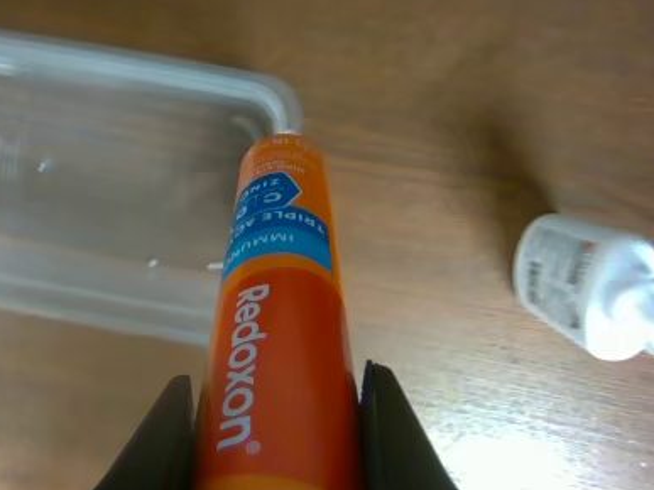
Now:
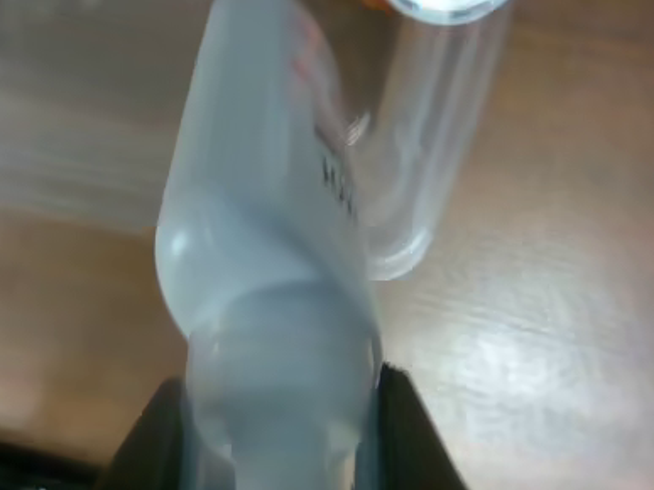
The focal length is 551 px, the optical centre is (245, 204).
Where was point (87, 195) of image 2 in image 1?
[50, 301]
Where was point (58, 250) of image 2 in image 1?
[27, 350]
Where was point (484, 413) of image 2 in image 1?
hidden
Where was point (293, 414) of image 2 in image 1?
moved
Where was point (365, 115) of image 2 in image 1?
hidden
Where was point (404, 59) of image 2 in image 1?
hidden
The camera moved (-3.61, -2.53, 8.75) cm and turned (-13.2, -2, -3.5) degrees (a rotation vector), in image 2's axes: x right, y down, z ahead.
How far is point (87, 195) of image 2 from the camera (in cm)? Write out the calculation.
Match in image 1: (50, 301)
Lens distortion: small
With the camera's turn undone = (50, 301) rotated by (13.2, 2, 3.5) degrees = (72, 162)
Parallax in y = 162 - 195 = -33 px
Pixels from centre = 162 - 204 = -42 px
Depth = (focal length * move down - pixels from centre * move ahead) / parallax = (551 * (-2.53) - (-42) * 8.75) / (-33) = (-1394.03 - (-367.5)) / (-33) = -1026.53 / (-33) = 31.1 cm
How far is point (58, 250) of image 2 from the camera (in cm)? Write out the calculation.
Match in image 1: (27, 350)
Lens distortion: small
With the camera's turn undone = (27, 350) rotated by (13.2, 2, 3.5) degrees = (51, 207)
Parallax in y = 207 - 250 = -43 px
Pixels from centre = 207 - 204 = 3 px
Depth = (focal length * move down - pixels from centre * move ahead) / parallax = (551 * (-2.53) - 3 * 8.75) / (-43) = (-1394.03 - 26.25) / (-43) = -1420.28 / (-43) = 33.0 cm
